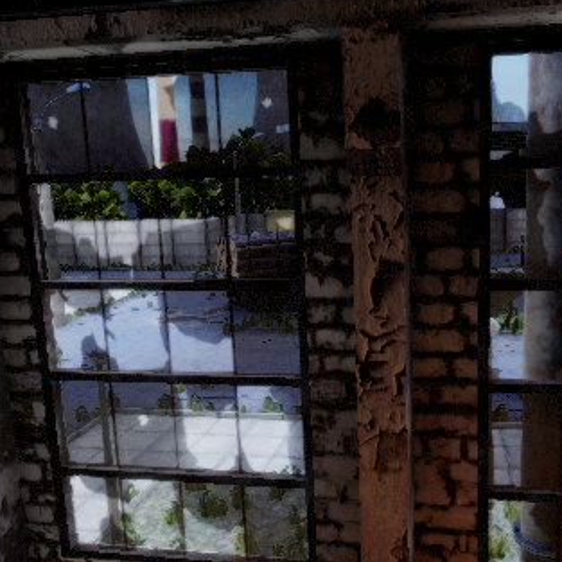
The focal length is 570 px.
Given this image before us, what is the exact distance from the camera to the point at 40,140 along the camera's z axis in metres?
26.0

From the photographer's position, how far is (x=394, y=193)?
4.29 m

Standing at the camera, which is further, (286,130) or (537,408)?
(286,130)

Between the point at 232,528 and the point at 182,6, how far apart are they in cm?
800

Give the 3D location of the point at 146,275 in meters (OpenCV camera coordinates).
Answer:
(-9.23, -0.37, 42.56)

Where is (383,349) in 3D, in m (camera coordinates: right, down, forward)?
(0.84, 0.55, 4.51)

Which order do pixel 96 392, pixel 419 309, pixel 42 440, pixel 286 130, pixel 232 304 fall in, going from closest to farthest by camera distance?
pixel 419 309, pixel 42 440, pixel 96 392, pixel 286 130, pixel 232 304

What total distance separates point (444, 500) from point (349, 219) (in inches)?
112

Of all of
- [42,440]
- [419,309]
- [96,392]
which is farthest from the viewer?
[96,392]

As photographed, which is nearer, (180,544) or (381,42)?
(381,42)

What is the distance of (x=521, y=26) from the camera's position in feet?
13.4

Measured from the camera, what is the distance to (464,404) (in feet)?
17.0

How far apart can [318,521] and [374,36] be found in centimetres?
454

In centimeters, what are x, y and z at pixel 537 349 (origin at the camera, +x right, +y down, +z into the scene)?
(279, 74, 588)

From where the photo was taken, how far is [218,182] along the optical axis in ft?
163

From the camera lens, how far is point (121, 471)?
6.41m

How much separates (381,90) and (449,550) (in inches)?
171

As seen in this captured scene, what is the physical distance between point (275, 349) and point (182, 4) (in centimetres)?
1749

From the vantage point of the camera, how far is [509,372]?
16889mm

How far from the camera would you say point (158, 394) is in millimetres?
17305

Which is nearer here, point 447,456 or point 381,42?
point 381,42

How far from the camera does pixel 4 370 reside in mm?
6545

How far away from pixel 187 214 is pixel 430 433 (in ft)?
143
